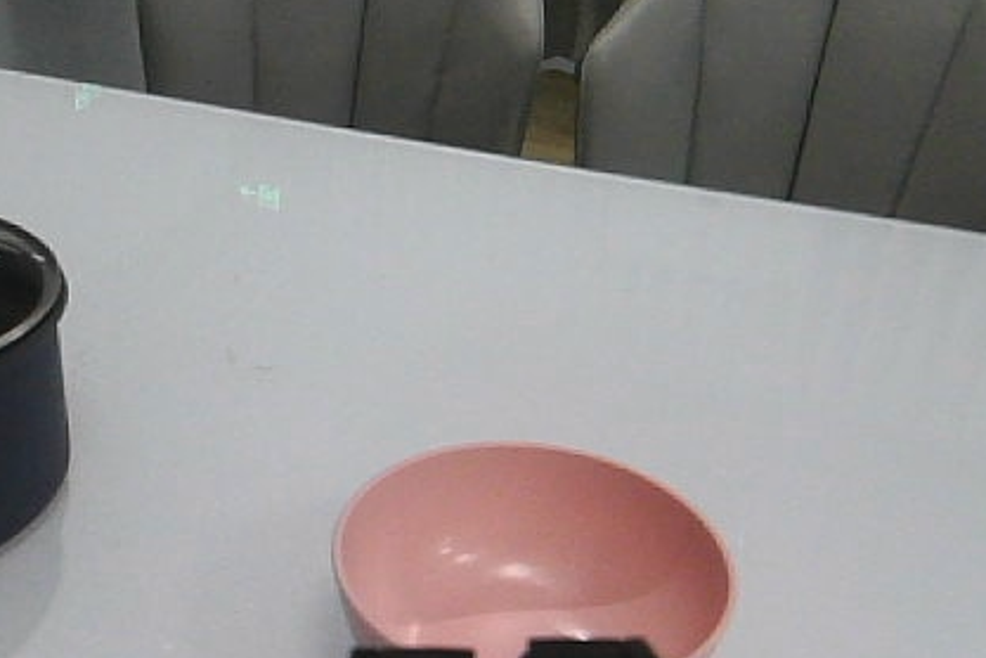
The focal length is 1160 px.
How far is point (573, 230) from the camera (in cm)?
79.4
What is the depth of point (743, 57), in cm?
123.1
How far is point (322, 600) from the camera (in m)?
0.444
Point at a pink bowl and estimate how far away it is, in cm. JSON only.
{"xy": [488, 547], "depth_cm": 44.4}
